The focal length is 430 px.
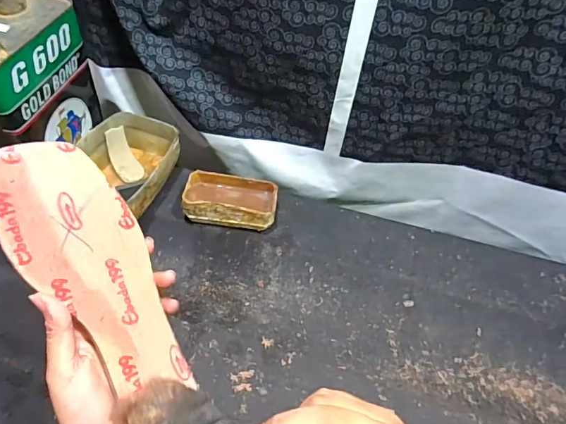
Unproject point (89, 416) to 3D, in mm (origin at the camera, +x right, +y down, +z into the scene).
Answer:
(-121, 127, 259)

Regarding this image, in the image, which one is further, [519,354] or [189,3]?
[189,3]

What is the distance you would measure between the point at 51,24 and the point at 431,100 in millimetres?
548

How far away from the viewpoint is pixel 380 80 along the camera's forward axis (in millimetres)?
674

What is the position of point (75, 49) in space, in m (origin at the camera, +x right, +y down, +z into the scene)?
(-0.263, -0.207, 0.517)

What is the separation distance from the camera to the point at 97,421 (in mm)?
262

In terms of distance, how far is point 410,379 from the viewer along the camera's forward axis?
20.28 inches

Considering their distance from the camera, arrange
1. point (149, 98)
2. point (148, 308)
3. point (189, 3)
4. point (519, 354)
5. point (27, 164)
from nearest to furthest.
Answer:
point (27, 164), point (148, 308), point (519, 354), point (189, 3), point (149, 98)

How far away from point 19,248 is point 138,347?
0.102 m

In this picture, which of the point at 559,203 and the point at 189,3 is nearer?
the point at 189,3

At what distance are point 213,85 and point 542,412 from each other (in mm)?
652

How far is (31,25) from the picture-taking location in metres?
0.468

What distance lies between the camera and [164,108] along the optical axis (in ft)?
2.903

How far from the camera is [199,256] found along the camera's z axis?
59.3 cm

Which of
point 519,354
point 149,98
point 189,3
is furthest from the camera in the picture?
point 149,98

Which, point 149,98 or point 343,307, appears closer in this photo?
point 343,307

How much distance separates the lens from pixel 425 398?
49.4cm

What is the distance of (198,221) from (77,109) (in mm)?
228

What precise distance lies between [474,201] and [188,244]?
571mm

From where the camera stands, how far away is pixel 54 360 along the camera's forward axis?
9.89 inches

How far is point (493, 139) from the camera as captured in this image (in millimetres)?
755

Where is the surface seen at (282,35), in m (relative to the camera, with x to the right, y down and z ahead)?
(-0.003, -0.266, 0.649)

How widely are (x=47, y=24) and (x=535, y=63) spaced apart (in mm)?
652
